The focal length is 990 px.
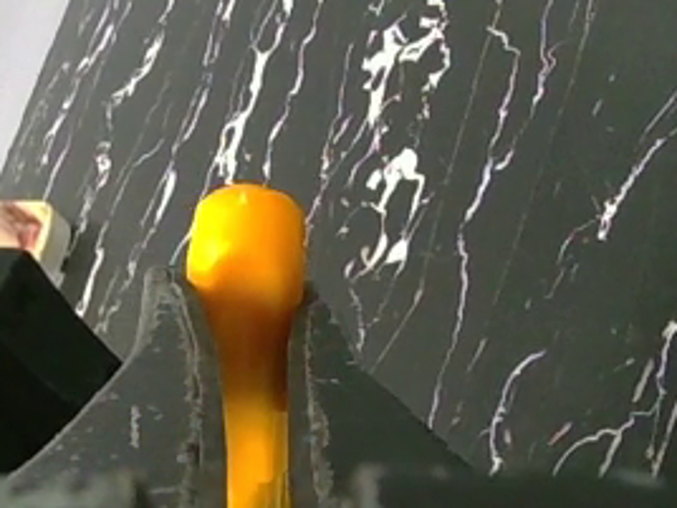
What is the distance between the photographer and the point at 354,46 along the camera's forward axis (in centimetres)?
36.9

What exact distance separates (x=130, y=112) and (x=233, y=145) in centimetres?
15.1

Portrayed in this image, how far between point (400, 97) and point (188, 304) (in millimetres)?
221

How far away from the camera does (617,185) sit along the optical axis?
0.242 metres

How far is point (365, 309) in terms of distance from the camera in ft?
1.015

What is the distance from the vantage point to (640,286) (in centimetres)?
22.7

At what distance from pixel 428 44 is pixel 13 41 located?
0.553m

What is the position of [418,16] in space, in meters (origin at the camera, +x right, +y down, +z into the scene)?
(0.027, -0.083, 0.340)

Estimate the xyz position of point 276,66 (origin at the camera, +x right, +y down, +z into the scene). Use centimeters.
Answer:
(-2.7, -8.0, 42.0)

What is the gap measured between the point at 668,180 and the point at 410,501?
0.679 ft

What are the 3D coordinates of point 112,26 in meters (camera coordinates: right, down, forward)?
(-0.151, -0.152, 0.645)

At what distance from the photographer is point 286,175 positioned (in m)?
0.379

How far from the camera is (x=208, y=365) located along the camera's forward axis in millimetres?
107

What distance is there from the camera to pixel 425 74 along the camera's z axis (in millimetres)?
324

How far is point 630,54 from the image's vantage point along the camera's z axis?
0.828 ft

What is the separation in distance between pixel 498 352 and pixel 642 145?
62mm

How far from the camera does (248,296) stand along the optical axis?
0.129 meters

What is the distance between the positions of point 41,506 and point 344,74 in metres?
0.342
